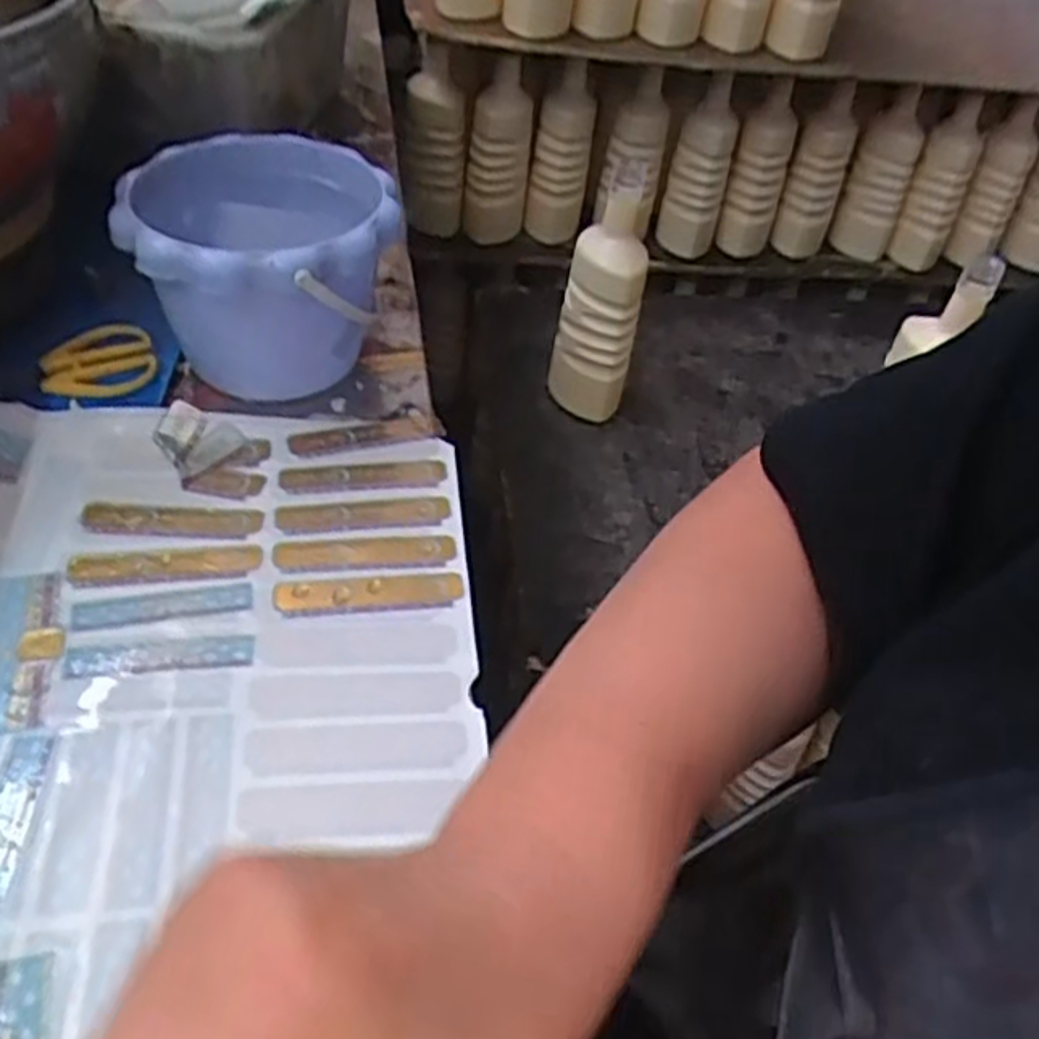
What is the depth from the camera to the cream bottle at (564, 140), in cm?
132.4
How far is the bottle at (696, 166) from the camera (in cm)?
141.2
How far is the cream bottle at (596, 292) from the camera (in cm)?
99.0
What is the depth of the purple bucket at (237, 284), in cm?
58.8
